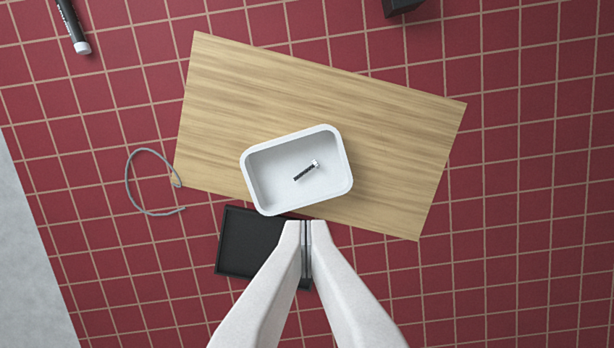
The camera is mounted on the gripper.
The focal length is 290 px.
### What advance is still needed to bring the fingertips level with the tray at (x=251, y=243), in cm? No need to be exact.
About 26 cm.

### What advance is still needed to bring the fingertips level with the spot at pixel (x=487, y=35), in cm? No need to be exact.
About 27 cm.

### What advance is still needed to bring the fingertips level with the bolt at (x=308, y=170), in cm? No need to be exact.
About 25 cm.

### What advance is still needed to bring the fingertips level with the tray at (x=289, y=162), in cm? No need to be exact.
About 26 cm.

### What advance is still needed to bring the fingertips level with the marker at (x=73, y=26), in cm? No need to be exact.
About 26 cm.

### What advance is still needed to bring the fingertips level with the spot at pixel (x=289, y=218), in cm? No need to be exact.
About 25 cm.

